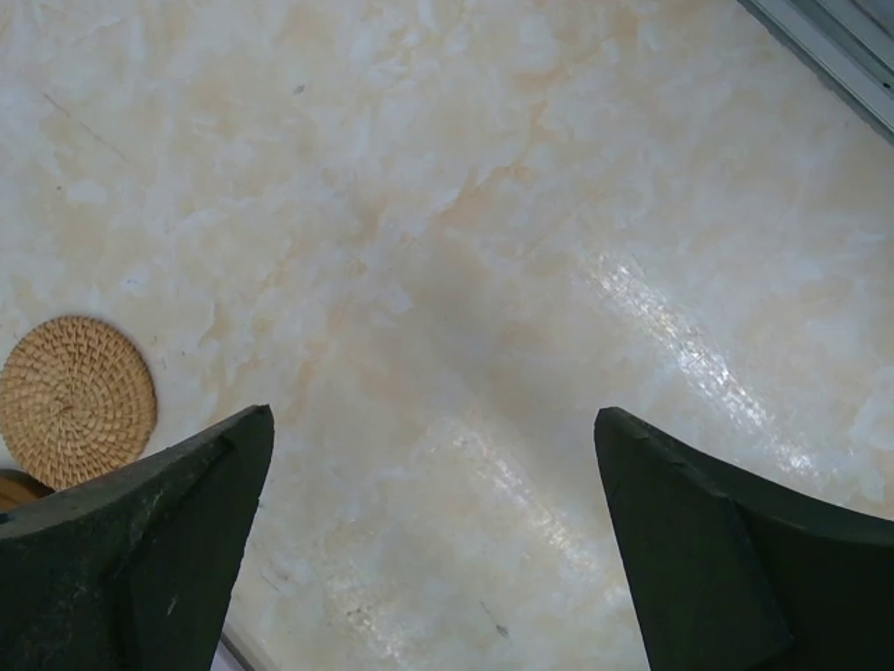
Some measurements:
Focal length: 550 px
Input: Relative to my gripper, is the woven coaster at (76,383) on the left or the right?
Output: left
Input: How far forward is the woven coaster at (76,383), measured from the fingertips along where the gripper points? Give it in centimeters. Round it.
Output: 10
